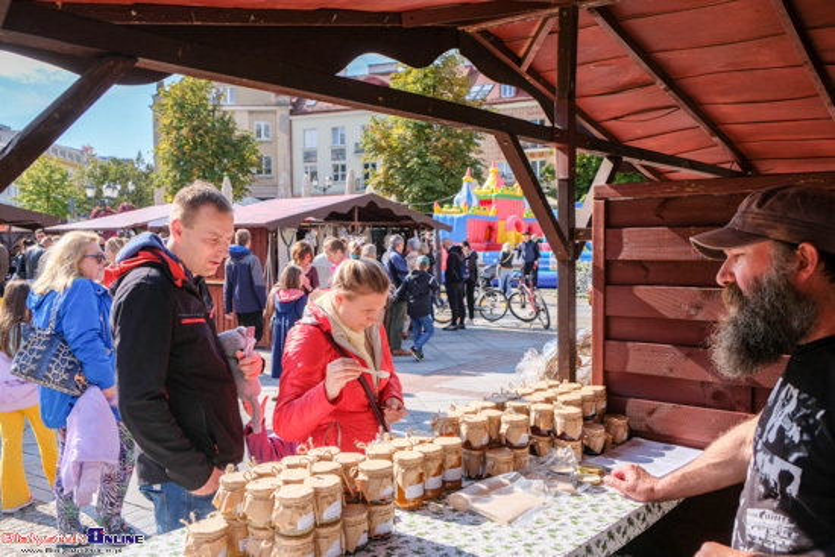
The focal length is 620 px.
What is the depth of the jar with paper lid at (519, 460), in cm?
250.2
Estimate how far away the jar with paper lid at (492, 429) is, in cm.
250.6
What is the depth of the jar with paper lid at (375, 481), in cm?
190.2
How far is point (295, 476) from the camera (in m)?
1.823
